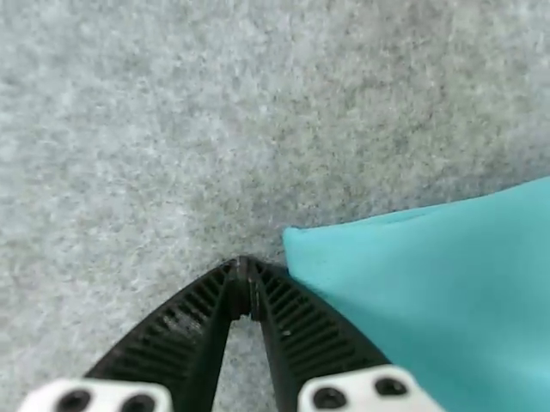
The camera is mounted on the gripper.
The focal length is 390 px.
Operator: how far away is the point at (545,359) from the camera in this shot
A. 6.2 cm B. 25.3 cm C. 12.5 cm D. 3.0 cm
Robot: C
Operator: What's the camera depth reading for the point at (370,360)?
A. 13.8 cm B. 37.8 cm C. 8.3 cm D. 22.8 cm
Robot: C
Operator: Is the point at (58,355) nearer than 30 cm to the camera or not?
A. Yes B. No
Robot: A
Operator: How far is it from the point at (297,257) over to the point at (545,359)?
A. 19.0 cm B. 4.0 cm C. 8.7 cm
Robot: C
